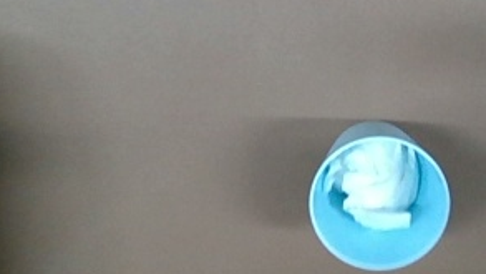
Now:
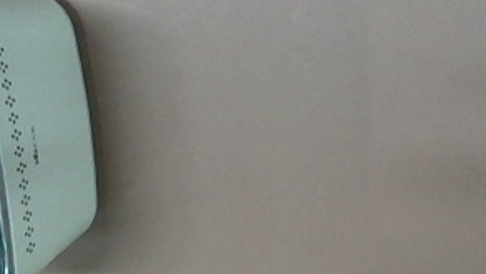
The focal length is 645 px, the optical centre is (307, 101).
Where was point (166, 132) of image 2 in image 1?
[82, 203]
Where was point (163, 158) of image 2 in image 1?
[78, 239]
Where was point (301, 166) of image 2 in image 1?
[272, 250]
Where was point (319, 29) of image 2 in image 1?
[297, 61]
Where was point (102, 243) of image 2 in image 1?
out of view
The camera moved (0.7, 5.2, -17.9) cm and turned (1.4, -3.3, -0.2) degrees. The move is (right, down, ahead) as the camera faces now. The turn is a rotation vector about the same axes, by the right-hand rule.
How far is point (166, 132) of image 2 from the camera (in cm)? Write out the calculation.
In image 1: (82, 203)
Lens distortion: small
Without the rotation = (82, 203) rotated by (-1.4, 3.3, 0.2) degrees = (122, 217)
Disparity in y = 217 - 132 = 85 px
Pixels from centre = 217 - 101 = 116 px
Depth = (focal length × move down - pixels from centre × move ahead) / disparity = (645 × 5.2 - 116 × (-17.9)) / 85 = (3354 - (-2076.4)) / 85 = 5430.4 / 85 = 63.9 cm
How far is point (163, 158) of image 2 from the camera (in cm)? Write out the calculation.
In image 1: (78, 239)
Lens distortion: small
Without the rotation = (78, 239) rotated by (-1.4, 3.3, 0.2) degrees = (117, 252)
Disparity in y = 252 - 158 = 94 px
Pixels from centre = 252 - 101 = 151 px
Depth = (focal length × move down - pixels from centre × move ahead) / disparity = (645 × 5.2 - 151 × (-17.9)) / 94 = (3354 - (-2702.9)) / 94 = 6056.9 / 94 = 64.4 cm
